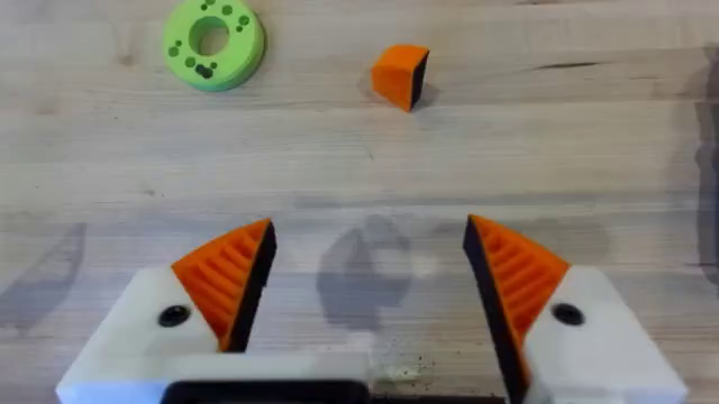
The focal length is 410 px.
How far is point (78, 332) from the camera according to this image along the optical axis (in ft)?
1.194

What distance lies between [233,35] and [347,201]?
0.178 metres

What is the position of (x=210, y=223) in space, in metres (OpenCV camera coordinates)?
(-0.137, 0.025, 0.368)

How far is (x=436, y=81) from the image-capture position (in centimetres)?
36.9

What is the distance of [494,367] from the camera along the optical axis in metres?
0.342

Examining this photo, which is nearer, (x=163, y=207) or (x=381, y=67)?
(x=381, y=67)

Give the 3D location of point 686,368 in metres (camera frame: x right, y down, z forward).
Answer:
(0.262, 0.140, 0.333)

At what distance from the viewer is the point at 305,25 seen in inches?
15.04

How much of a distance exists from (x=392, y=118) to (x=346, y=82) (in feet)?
0.177

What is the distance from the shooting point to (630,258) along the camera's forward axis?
34.4 centimetres

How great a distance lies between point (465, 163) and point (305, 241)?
0.515 feet

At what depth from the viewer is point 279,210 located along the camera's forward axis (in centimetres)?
36.6

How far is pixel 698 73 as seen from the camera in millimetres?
356

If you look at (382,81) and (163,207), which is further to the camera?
(163,207)

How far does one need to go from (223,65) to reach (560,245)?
330mm

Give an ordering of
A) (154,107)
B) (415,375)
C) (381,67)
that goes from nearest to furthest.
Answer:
1. (381,67)
2. (415,375)
3. (154,107)

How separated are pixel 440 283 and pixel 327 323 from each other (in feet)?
0.339

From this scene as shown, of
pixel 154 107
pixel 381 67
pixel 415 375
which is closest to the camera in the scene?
pixel 381 67

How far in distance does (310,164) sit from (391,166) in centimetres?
7.2

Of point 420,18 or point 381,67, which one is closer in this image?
point 381,67

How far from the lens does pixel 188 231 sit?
1.208ft

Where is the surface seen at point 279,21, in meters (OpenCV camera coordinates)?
(-0.080, -0.163, 0.384)

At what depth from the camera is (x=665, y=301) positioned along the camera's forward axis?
33.9 centimetres
